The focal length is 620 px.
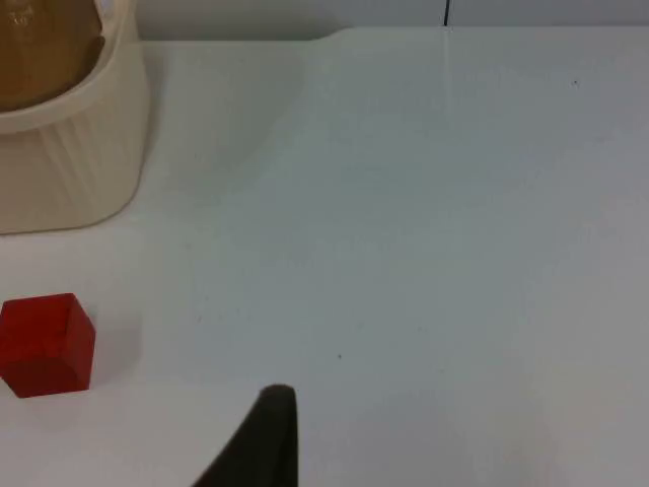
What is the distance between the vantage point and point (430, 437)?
0.404 meters

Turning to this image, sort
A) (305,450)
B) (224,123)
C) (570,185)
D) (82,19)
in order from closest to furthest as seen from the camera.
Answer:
(305,450) < (82,19) < (570,185) < (224,123)

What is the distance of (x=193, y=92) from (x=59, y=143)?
233mm

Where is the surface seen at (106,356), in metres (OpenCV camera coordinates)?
(-0.158, 0.070, 0.454)

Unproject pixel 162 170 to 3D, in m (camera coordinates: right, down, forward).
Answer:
(-0.152, -0.086, 0.586)

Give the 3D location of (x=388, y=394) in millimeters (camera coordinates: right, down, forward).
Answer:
(45, 91, 425)

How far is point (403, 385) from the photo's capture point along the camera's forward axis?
429 millimetres

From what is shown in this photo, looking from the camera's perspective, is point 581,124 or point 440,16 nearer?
point 581,124

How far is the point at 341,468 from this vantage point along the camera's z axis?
393mm

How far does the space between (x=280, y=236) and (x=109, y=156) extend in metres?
0.153

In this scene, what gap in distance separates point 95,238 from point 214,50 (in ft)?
0.998

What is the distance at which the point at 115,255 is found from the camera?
518 mm

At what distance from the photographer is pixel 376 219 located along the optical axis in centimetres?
53.3

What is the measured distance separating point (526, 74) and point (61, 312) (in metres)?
0.520

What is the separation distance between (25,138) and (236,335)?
20.8 centimetres

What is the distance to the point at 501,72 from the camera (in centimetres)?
67.0

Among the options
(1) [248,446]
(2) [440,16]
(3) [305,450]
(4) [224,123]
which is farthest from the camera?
(2) [440,16]

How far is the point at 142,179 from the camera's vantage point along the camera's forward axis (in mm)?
580

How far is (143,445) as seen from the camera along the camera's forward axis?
0.408 metres

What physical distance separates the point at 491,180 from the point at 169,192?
292mm

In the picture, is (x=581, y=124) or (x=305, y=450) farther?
(x=581, y=124)

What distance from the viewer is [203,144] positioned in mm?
610

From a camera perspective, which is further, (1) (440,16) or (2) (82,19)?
(1) (440,16)
